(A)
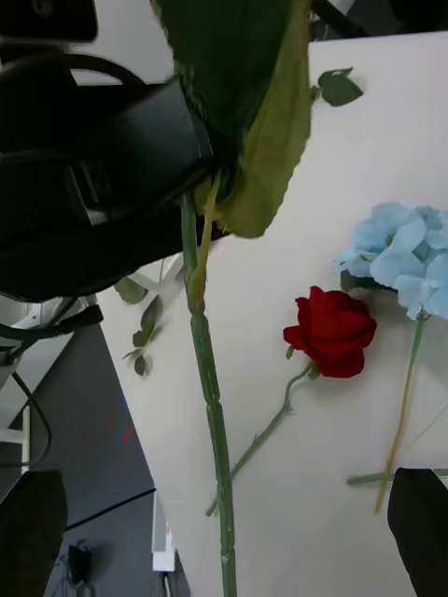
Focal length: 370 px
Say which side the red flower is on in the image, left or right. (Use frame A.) Right.
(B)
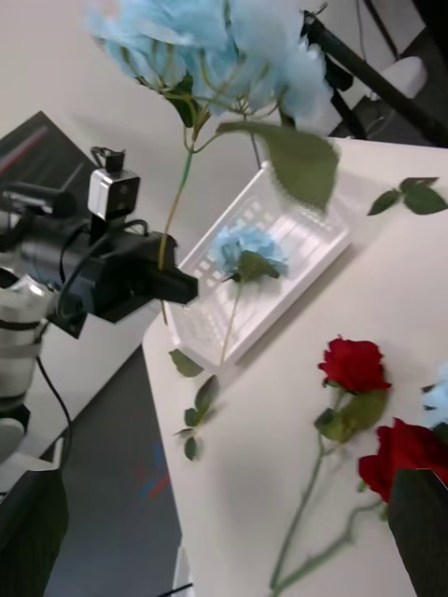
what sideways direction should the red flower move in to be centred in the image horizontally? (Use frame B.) Left.
